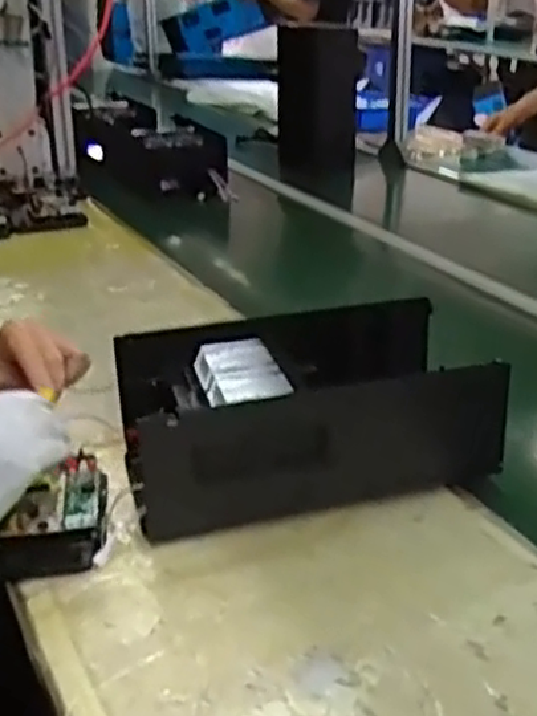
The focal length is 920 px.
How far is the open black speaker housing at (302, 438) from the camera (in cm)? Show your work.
Opposite edges: (122, 433), (510, 382)
Real size ≈ 39.9 cm
Size in the image = √((510 − 122)² + (433 − 382)²) = 391 px
Depth = focal length × real size ÷ size in the image = 920 × 39.9 ÷ 391 = 93.9 cm
